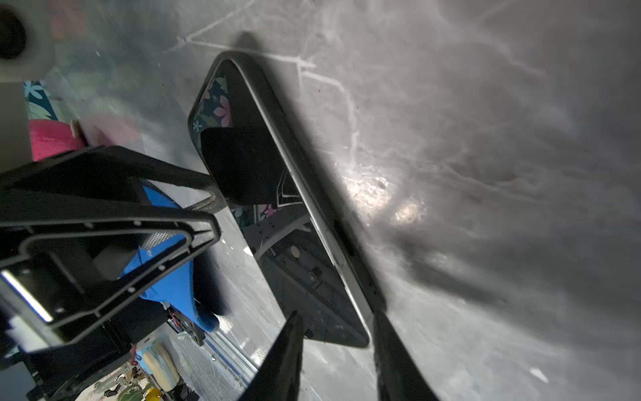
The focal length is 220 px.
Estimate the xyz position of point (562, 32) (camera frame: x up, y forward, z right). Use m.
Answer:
(0.037, 0.055, 0.056)

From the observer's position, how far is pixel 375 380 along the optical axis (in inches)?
5.95

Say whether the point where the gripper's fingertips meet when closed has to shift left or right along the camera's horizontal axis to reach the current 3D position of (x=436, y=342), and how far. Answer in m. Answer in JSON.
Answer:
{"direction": "right", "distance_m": 0.051}

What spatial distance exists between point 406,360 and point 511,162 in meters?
0.065

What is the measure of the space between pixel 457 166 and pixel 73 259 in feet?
0.561

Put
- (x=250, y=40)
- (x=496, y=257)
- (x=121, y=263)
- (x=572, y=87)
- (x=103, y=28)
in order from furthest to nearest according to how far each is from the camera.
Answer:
1. (x=103, y=28)
2. (x=121, y=263)
3. (x=250, y=40)
4. (x=496, y=257)
5. (x=572, y=87)

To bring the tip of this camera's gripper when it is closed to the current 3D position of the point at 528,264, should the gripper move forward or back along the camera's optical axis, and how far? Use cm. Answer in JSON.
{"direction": "back", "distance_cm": 1.7}

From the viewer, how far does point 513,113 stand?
2.57 inches

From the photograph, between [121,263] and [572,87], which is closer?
[572,87]

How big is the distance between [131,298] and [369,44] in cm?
15.0

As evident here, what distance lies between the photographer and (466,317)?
9.7 centimetres

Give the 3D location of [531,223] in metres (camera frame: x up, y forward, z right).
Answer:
(-0.009, 0.072, 0.063)

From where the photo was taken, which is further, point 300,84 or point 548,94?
point 300,84

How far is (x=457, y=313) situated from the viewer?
99 mm

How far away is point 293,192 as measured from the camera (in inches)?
4.49

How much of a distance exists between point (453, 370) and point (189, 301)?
22.4 cm

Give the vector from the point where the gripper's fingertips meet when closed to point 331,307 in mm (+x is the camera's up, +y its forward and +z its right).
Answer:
(-9, 31, -1)

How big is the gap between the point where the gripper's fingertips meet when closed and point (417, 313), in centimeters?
4.5

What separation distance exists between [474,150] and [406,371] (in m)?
0.067

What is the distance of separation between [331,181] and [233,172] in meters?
0.069

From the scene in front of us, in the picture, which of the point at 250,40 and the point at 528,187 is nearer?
the point at 528,187

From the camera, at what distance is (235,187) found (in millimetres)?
144

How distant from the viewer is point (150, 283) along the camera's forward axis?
4.42 inches

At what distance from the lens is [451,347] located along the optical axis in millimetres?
107

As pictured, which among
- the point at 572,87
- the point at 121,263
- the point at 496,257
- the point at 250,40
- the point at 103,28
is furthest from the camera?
the point at 103,28

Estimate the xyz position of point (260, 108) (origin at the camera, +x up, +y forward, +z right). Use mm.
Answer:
(39, 108, -36)

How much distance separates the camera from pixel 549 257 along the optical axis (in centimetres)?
7.3
